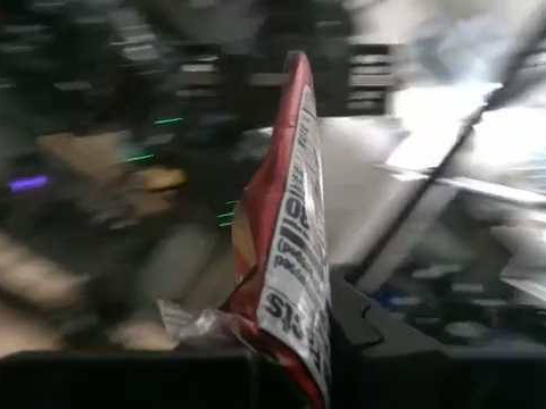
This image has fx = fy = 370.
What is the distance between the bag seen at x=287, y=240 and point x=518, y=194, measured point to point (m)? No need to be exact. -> 3.4 meters
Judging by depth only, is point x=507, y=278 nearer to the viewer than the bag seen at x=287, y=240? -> nope
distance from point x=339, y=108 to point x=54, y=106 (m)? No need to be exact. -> 4.5 meters
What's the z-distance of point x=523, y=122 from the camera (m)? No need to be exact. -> 2.7 meters
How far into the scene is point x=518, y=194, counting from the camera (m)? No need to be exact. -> 2.9 meters
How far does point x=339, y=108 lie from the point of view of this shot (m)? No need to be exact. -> 0.3 meters
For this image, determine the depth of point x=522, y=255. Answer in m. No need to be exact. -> 3.2 meters
